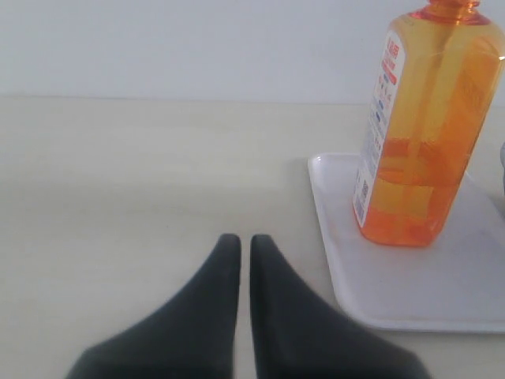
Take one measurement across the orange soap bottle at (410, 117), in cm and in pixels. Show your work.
Actual size ≈ 9.5 cm
Edge pixels: (370, 108), (478, 133)
Size in pixels = √((478 - 370)² + (133 - 108)²) = 111 px
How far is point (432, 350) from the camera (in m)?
0.294
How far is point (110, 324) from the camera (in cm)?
30.7
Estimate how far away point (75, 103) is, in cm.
64.2
